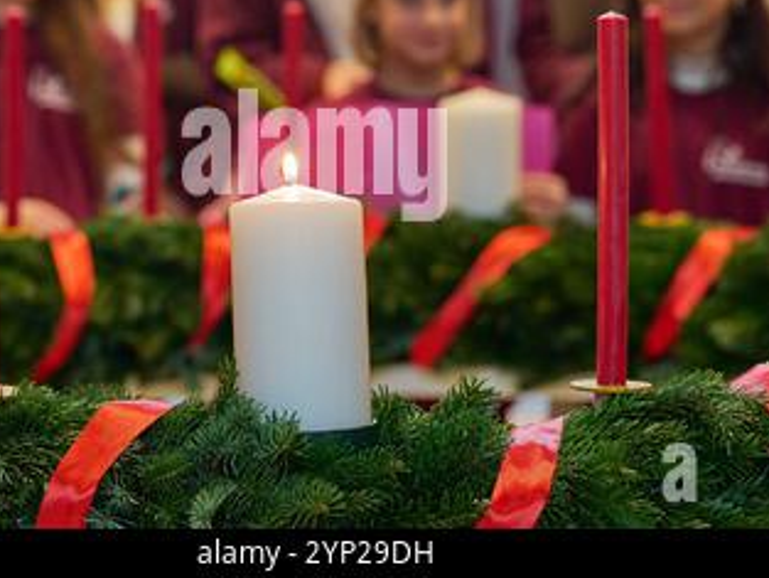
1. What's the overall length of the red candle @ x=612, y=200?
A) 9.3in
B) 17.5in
A
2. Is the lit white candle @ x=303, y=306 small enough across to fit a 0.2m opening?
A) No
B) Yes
B
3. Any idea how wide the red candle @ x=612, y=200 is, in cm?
1.9cm.
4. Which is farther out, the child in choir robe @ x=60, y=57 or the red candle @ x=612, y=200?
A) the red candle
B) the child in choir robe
B
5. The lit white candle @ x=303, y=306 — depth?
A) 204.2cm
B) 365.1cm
A
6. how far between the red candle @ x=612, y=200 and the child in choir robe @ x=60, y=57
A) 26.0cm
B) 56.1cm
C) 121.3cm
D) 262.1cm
D
